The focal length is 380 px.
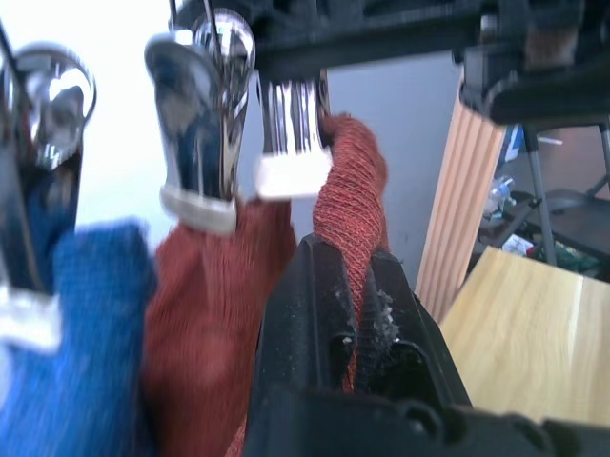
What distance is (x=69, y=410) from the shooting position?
7.5 centimetres

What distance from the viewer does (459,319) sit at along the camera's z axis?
378mm

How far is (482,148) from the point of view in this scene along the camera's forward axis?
0.343m

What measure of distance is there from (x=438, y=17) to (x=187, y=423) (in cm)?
12.6

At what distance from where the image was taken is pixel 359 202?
0.275 ft

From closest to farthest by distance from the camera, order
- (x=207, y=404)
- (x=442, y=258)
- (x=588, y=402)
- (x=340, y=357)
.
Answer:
(x=340, y=357), (x=207, y=404), (x=588, y=402), (x=442, y=258)

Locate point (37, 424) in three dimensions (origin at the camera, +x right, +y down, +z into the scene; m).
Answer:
(-0.054, 0.039, 0.075)

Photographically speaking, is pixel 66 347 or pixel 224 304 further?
pixel 224 304

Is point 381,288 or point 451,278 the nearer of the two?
point 381,288

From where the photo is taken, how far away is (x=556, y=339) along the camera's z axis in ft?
1.113

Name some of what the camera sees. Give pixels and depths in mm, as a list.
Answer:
- metal clip (291, 143): 111 mm

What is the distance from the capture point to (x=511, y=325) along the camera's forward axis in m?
0.362

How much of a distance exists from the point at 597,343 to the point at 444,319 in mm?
129

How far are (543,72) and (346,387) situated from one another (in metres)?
0.073

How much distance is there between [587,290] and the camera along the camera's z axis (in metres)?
0.389

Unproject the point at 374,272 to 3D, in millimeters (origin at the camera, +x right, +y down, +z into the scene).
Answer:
(14, 9, 75)

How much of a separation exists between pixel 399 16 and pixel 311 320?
0.234ft

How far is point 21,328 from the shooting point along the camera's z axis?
79mm
